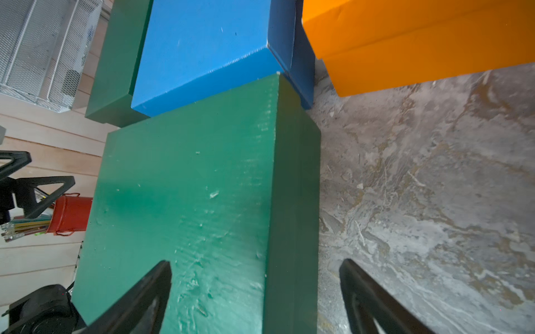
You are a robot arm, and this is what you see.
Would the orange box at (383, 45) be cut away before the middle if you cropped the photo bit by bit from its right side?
Yes
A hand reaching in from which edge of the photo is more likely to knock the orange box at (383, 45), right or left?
Right
